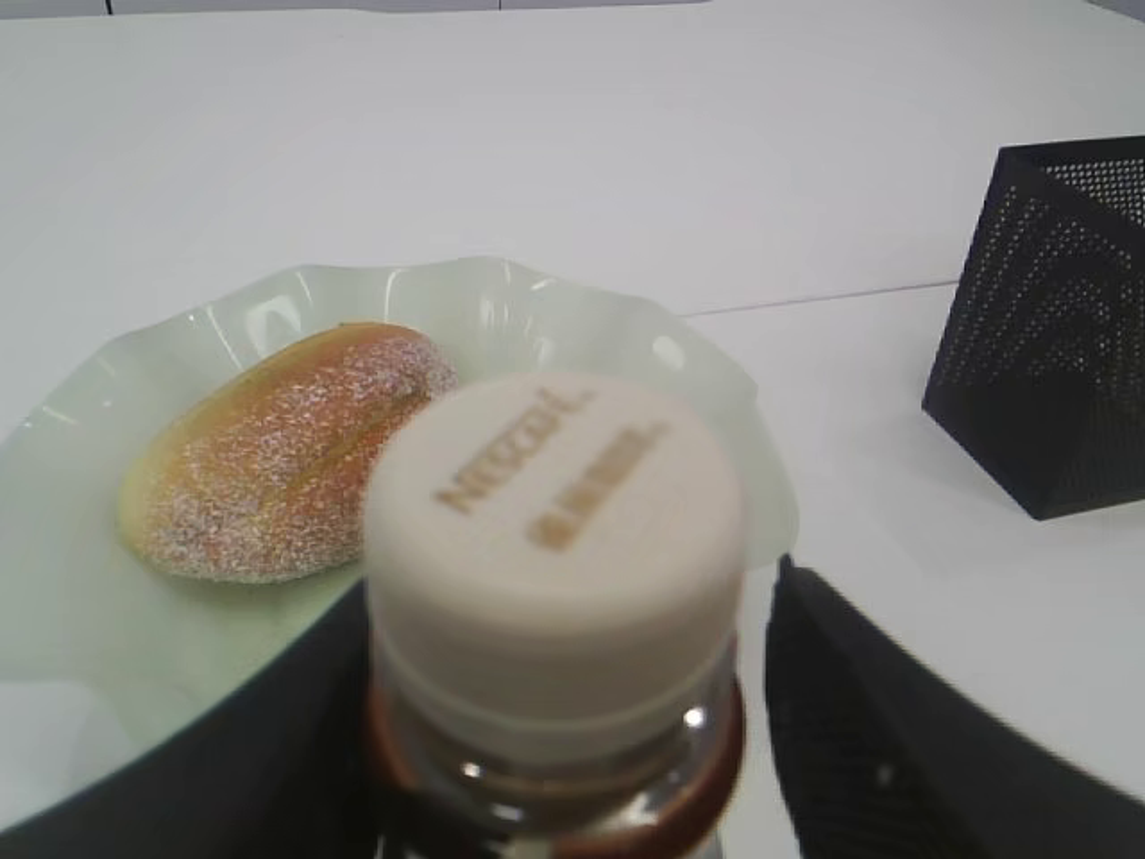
quick one: does the plate at (156, 645) move right or left to get to the pen holder at (1034, 385)? Format: JSON
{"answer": "right"}

In this photo, which way must the bread travel vertically to reach the plate at (156, 645): up or down? Format: JSON
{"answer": "down"}

Is the width of the bread smaller than 120 millimeters? Format: JSON
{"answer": true}

Pretend the robot grabs the pen holder at (1034, 385) and brings it to the bread. Does the gripper carry it left or right in the frame? Format: JSON
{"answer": "left"}

Moving the pen holder at (1034, 385) toward the plate at (156, 645): up or down, as seen in the picture? Format: JSON
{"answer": "down"}

